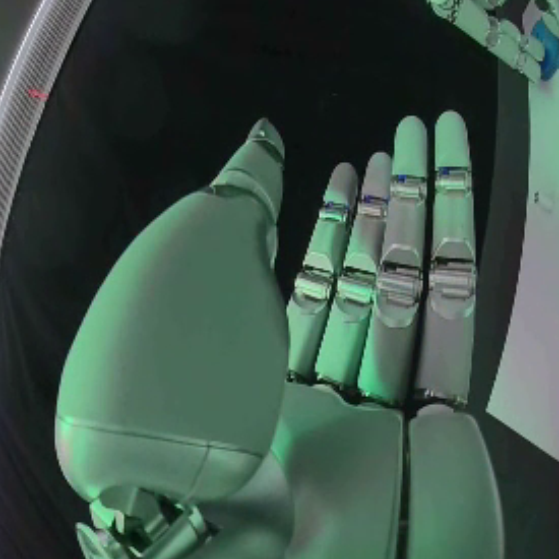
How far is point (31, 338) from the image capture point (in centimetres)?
73.0

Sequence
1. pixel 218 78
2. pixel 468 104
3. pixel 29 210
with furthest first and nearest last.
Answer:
pixel 29 210 > pixel 218 78 > pixel 468 104

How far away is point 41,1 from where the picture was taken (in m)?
0.651

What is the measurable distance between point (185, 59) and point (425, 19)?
26.84 inches

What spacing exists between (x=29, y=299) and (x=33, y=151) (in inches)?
20.59

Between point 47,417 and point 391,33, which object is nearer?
point 391,33

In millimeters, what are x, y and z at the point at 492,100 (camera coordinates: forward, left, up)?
(473, -509, 304)

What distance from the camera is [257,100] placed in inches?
23.91

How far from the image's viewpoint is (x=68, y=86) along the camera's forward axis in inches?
31.25

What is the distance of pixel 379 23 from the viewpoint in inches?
21.48

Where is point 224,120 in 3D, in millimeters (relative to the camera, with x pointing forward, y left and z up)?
(623, 135, 313)

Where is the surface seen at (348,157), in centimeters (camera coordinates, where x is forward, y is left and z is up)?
(55.3, -15.1, 20.4)

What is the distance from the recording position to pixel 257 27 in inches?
24.40

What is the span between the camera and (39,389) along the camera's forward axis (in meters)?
0.704

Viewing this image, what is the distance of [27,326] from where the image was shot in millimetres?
741

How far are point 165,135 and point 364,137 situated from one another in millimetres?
515

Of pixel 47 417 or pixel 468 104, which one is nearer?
pixel 468 104

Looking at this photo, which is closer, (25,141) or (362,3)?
(362,3)

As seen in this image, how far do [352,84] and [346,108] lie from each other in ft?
0.185

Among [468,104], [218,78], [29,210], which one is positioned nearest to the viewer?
[468,104]

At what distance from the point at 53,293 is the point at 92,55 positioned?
760 mm

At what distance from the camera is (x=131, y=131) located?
68.7 cm

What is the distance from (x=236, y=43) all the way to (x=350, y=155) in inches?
16.32
